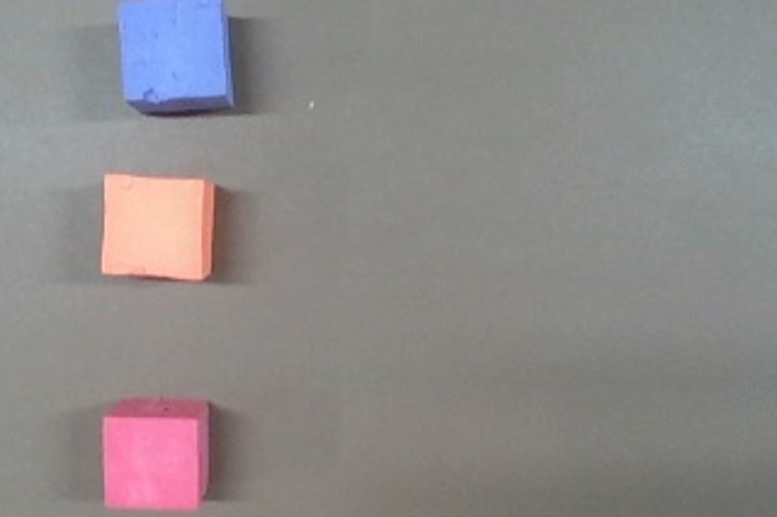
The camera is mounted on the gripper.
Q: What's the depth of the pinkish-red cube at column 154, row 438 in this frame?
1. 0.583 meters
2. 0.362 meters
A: 1
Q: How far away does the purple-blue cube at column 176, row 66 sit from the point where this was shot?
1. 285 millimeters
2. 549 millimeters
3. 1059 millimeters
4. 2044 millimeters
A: 2
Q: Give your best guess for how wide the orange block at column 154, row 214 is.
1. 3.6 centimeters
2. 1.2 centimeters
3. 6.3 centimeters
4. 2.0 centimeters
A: 3
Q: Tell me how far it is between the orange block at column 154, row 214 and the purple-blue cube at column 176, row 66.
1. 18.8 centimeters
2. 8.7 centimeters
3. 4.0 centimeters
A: 2
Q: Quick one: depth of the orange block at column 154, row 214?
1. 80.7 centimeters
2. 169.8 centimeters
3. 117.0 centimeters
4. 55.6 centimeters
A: 4
